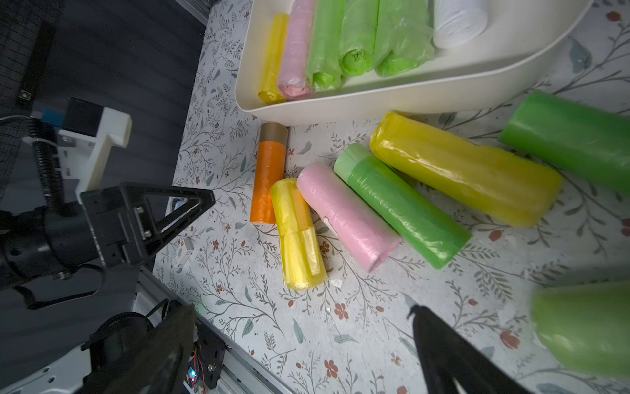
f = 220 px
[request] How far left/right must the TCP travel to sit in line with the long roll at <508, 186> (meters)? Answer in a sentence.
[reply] My estimate is 0.155 m to the right.
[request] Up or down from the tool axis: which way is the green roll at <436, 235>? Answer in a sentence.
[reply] Shift down.
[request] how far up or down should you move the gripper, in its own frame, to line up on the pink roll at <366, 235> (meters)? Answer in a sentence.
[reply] You'd move 0.047 m down.
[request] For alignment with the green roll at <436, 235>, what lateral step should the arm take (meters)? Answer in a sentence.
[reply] It's 0.113 m to the right.
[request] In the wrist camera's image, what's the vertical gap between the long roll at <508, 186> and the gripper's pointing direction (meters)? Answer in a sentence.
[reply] Jog 0.016 m up.
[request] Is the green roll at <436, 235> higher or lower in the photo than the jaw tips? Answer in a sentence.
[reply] The green roll at <436, 235> is higher in the photo.
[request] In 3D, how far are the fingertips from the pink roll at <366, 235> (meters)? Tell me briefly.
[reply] Something like 0.140 m.
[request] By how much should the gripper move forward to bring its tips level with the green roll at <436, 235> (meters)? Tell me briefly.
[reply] 0.095 m in the pointing direction.
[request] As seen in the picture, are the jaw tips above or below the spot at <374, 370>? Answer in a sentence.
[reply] In the picture, the jaw tips are above the spot at <374, 370>.
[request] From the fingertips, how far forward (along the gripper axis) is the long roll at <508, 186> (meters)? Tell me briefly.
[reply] Estimated 0.092 m.
